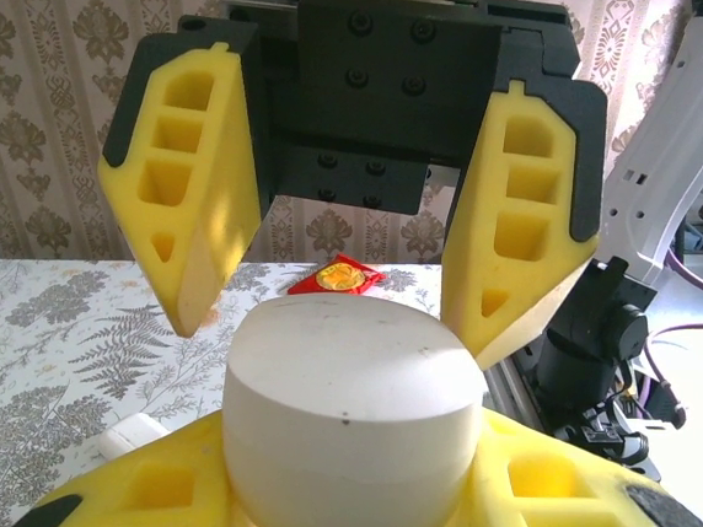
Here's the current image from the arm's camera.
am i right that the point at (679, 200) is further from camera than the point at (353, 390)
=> Yep
